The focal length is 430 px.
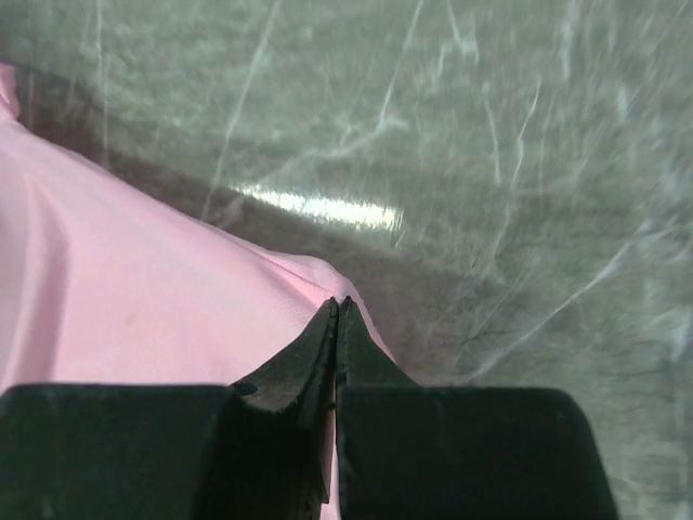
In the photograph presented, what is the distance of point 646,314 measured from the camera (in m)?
0.241

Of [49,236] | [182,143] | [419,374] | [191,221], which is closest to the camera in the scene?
[419,374]

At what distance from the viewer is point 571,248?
25.5 cm

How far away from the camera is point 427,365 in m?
0.287

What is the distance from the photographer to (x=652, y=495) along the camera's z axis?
242mm

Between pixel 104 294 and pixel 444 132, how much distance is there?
1.041 ft

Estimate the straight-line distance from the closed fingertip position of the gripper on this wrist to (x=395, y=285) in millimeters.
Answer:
149

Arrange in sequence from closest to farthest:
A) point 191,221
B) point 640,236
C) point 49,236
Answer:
point 640,236 → point 191,221 → point 49,236

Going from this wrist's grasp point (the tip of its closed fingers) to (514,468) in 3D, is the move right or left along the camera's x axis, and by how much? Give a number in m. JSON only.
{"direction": "right", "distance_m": 0.017}

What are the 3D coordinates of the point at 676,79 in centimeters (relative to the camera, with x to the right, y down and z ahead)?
(17.9, -9.9, 23.4)

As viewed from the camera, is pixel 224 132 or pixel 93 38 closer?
pixel 224 132

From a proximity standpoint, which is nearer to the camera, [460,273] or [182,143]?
[460,273]

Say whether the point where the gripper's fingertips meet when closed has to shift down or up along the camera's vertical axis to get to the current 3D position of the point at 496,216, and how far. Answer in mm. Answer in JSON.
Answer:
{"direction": "up", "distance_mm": 45}

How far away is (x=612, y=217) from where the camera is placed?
9.71 inches

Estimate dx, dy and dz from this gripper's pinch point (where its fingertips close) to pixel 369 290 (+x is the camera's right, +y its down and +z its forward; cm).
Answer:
(1.6, 0.5, 15.2)

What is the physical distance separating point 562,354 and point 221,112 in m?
0.307

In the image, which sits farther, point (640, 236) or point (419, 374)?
point (419, 374)

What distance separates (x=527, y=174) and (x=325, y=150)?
0.461 ft

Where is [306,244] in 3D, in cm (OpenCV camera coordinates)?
(-3.6, -1.0, 31.9)

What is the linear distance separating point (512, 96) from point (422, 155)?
0.215 feet

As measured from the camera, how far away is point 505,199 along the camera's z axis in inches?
10.54

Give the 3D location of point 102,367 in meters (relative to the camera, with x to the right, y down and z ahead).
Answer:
(-0.231, 0.101, 0.387)

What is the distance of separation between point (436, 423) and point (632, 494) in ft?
0.958

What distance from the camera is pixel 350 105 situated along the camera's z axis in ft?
0.999

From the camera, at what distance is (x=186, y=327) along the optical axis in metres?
0.341

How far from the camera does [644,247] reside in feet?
0.791

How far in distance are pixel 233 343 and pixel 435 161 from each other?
0.198m
